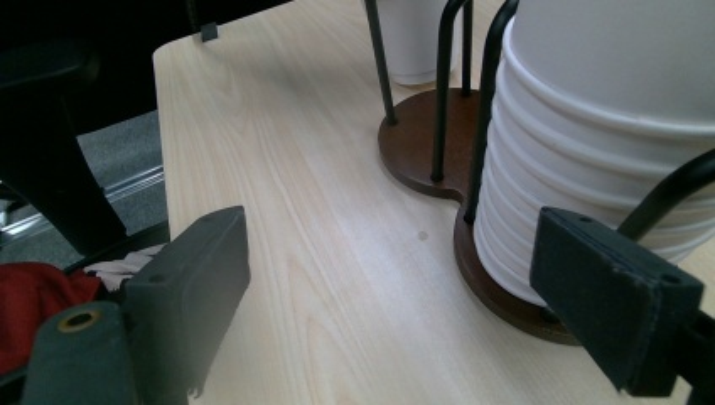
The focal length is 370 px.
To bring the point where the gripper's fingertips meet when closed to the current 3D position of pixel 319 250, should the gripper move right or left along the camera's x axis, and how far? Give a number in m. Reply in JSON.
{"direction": "left", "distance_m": 0.031}

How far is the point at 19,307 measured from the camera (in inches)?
9.98

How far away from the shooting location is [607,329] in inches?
2.88

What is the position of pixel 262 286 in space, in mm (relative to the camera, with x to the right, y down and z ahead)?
(-55, 49, 217)

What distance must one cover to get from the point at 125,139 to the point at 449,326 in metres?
1.746

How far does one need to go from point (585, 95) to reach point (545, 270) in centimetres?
4.7

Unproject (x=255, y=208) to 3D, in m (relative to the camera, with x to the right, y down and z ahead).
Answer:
(-0.070, 0.004, 0.257)

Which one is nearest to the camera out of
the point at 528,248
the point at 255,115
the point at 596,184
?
the point at 596,184

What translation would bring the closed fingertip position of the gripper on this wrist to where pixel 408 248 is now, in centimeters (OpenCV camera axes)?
(2.2, 1.9, 10.4)

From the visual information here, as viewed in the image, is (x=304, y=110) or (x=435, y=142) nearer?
(x=435, y=142)

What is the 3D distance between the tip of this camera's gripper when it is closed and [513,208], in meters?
0.061

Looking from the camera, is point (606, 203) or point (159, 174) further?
point (159, 174)

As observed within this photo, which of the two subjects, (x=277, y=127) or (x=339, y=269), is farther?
(x=277, y=127)

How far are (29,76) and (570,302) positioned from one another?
43.5 cm

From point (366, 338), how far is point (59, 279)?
28.5cm

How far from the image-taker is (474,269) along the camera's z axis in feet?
0.627

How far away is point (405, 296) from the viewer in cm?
19.8

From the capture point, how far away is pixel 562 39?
95 millimetres

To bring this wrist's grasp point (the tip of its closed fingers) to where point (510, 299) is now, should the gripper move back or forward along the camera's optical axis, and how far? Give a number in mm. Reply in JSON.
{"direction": "forward", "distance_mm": 65}

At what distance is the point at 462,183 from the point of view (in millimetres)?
228

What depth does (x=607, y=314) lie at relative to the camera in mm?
73

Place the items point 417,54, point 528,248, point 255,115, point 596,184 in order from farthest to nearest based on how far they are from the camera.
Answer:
point 255,115, point 417,54, point 528,248, point 596,184

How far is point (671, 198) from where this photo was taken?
8.9 cm

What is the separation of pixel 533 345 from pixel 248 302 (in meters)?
0.152

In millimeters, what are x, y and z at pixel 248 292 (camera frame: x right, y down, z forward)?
(-63, 53, 215)

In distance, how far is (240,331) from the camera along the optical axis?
0.201m

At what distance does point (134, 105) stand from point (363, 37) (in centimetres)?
132.4
